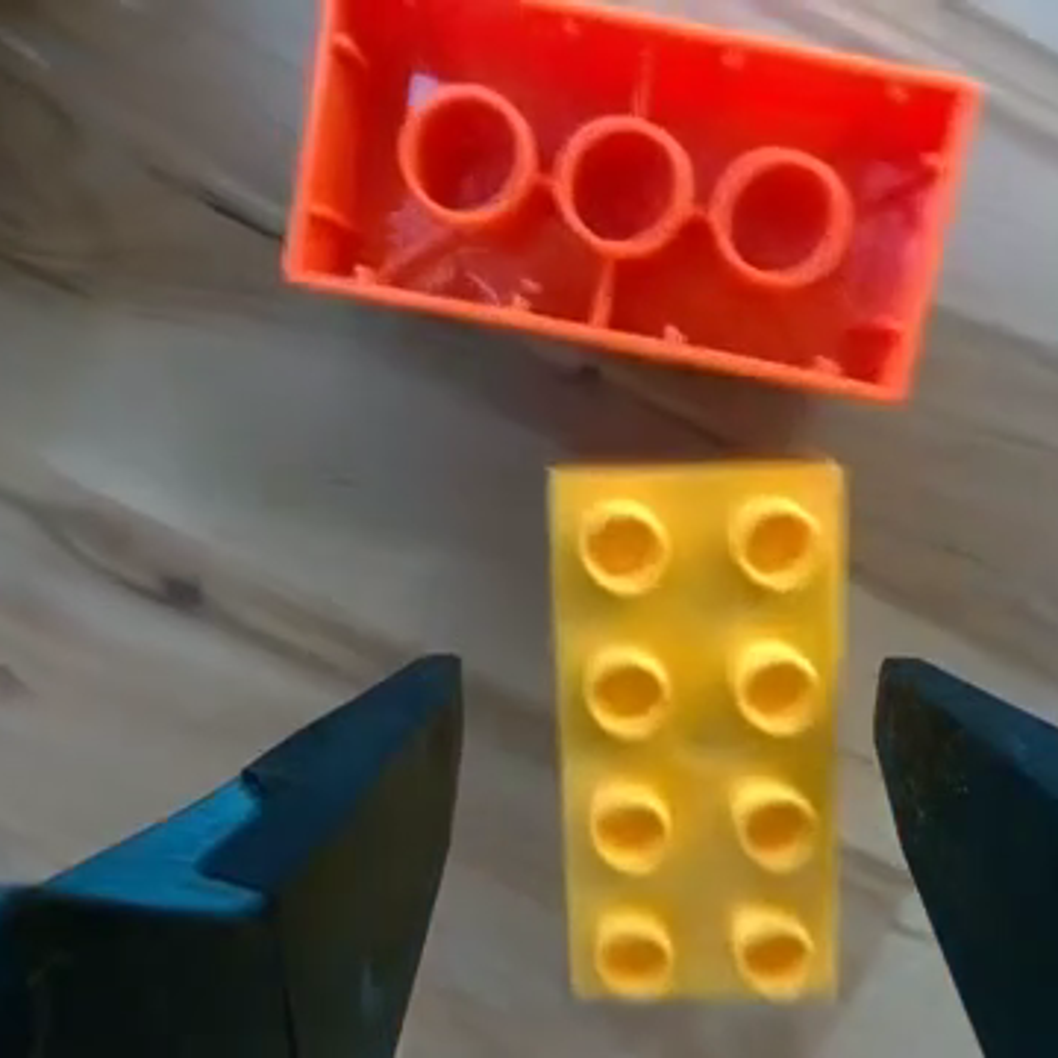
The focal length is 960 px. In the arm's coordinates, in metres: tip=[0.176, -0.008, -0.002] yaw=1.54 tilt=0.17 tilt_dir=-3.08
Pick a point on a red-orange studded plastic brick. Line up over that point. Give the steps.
Red-orange studded plastic brick: at (639, 186)
Going straight down, the gripper lands at: (685, 704)
Gap right in the image ≈ -0.006 m
Gap up in the image ≈ 0.056 m
Image right, in the arm's axes = (cos(yaw), sin(yaw)) = (cos(1.54), sin(1.54)) = (0.031, 1.000)
Image up, in the arm's axes = (-sin(yaw), cos(yaw)) = (-1.000, 0.031)
Move = gap right × image right + gap up × image up = -0.006 × (0.031, 1.000) + 0.056 × (-1.000, 0.031) = (-0.056, -0.004) m
Goal = tip + move = (0.176, -0.008) + (-0.056, -0.004) = (0.120, -0.012) m
Distance to move = √((-0.056)² + (-0.004)²) = 0.056 m
Already lined up (within 0.02 m)? 0.056 ≥ 0.02, so no
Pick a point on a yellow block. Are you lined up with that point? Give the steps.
Yellow block: at (697, 548)
Going straight down, the gripper lands at: (685, 704)
Gap right in the image ≈ 0.000 m
Gap up in the image ≈ 0.019 m
Image right, in the arm's axes = (cos(yaw), sin(yaw)) = (cos(1.54), sin(1.54)) = (0.031, 1.000)
Image up, in the arm's axes = (-sin(yaw), cos(yaw)) = (-1.000, 0.031)
Move = gap right × image right + gap up × image up = 0.000 × (0.031, 1.000) + 0.019 × (-1.000, 0.031) = (-0.019, 0.001) m
Goal = tip + move = (0.176, -0.008) + (-0.019, 0.001) = (0.157, -0.007) m
Distance to move = √((-0.019)² + 0.001²) = 0.019 m
Lined up (within 0.02 m)? 0.019 < 0.02, so yes
